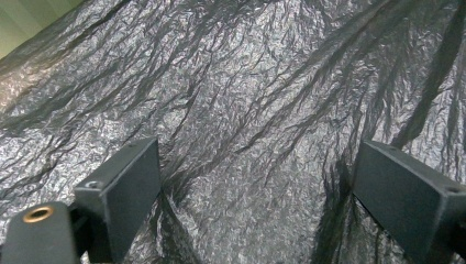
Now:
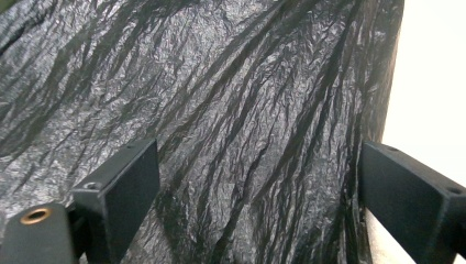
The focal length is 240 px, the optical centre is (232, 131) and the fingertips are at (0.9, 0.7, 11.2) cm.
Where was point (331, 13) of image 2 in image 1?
[426, 24]
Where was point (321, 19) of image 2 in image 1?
[417, 27]
